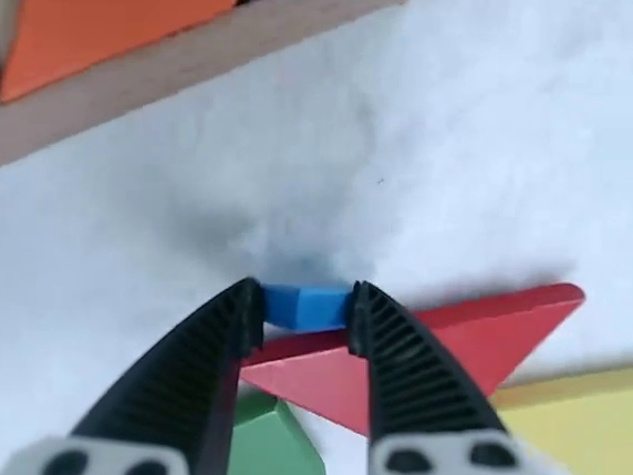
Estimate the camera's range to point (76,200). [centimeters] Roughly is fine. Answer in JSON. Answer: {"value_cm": 12}
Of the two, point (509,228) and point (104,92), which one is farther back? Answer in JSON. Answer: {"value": "point (509,228)"}
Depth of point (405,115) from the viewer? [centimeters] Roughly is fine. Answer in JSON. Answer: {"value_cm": 12}
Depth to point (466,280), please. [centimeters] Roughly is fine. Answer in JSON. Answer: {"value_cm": 14}
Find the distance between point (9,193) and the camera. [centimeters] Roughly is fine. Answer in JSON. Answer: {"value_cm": 11}
